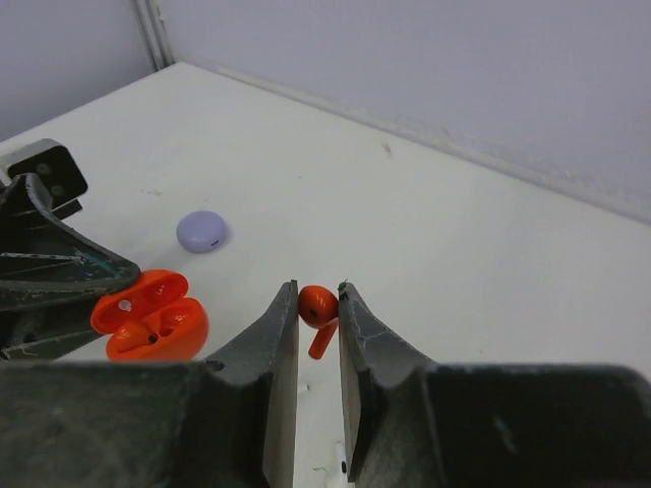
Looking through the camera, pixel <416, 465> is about 3.9 centimetres away.
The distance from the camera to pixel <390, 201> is 45.0 centimetres.
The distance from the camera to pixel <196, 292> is 36.8 centimetres.
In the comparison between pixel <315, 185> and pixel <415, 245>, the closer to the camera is pixel <415, 245>.
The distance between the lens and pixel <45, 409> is 3.2 centimetres.
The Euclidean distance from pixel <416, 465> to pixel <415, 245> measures 37.5 centimetres.
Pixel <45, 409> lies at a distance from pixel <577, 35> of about 46.3 centimetres.
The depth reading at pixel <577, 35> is 36.0 centimetres.
